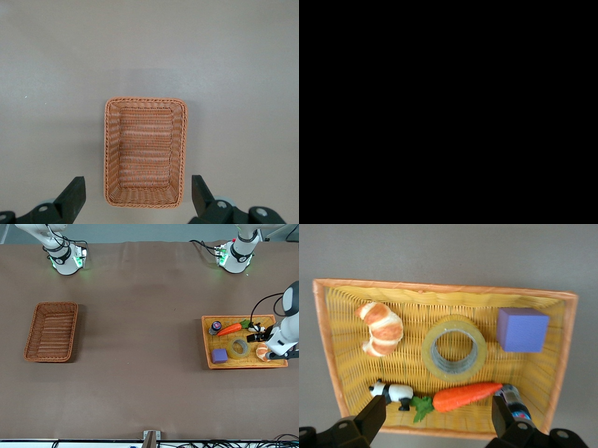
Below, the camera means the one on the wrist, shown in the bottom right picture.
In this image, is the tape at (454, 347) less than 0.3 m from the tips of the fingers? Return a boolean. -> True
